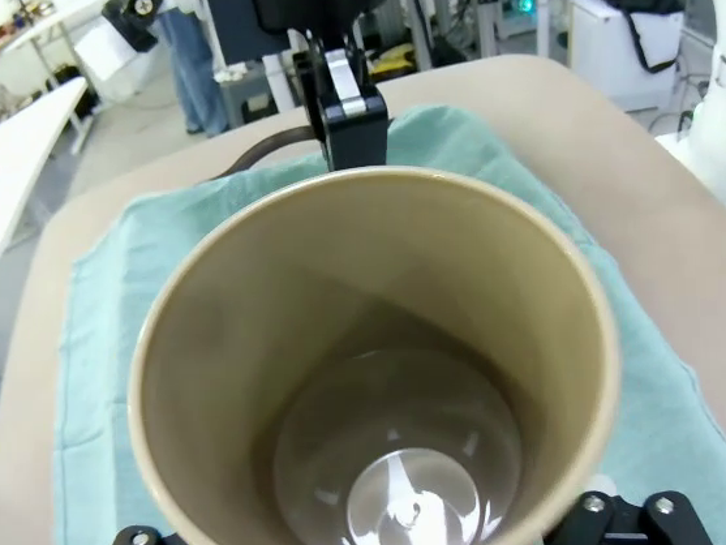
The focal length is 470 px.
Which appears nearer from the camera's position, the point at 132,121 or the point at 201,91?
the point at 201,91

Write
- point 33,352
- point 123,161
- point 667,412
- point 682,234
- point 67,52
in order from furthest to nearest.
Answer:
point 67,52 → point 123,161 → point 33,352 → point 682,234 → point 667,412

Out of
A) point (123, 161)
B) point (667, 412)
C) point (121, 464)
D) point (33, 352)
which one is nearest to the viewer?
point (667, 412)

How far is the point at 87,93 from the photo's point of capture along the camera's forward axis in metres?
2.72

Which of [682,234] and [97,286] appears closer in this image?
[682,234]

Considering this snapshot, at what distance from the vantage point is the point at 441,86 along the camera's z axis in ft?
1.50

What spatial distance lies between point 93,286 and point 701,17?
3360 millimetres

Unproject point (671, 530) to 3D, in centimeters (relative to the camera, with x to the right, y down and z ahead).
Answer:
(6.3, 5.2, 7.1)

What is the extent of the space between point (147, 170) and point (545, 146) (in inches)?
15.25

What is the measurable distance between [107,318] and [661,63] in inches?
90.18

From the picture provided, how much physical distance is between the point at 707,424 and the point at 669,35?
84.76 inches

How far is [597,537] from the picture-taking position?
78 mm

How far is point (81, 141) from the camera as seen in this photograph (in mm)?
2487

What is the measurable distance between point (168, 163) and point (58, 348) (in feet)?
0.74

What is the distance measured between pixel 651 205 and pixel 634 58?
6.215 feet

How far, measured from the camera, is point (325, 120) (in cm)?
21.3

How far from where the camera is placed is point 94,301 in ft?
1.08

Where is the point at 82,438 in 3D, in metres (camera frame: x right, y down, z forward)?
(-0.178, 0.104, 0.251)

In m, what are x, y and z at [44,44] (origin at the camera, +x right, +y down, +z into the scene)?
(-1.880, -1.356, 2.123)

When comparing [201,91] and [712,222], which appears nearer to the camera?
[712,222]

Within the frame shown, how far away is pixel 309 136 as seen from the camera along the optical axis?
1.214 feet

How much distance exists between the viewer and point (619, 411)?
0.20 metres

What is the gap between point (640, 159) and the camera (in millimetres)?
334
